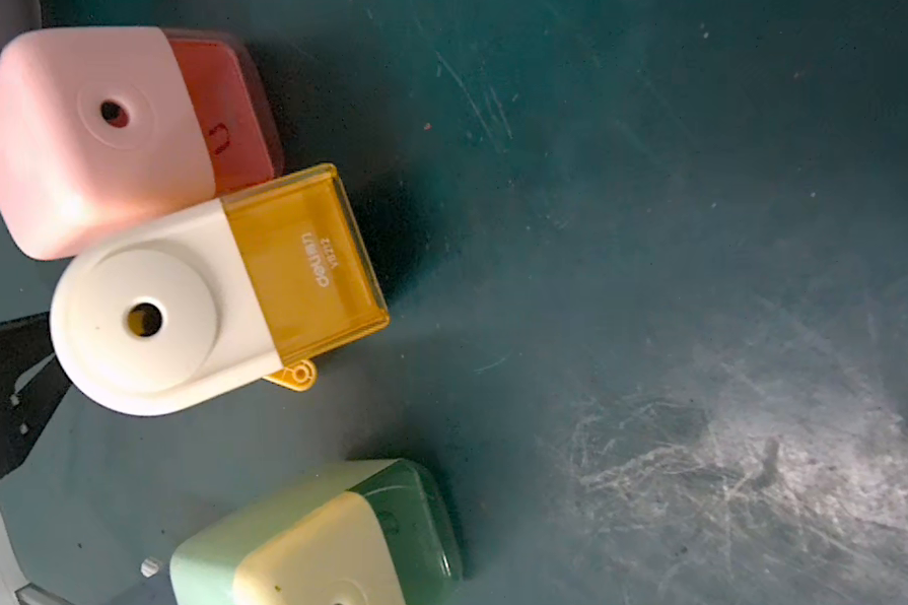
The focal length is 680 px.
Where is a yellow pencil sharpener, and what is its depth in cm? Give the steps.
Pixel: (204, 303)
Edge pixels: (59, 360), (366, 258)
Apparent size = √((366 − 59)² + (360 − 258)²) = 324 px
Actual size ≈ 8.4 cm
Distance = focal length × actual size / apparent size = 680 × 8.4 / 324 = 17.6 cm
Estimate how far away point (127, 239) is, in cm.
18.0
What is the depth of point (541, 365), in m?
0.208
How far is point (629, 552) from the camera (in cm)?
20.6
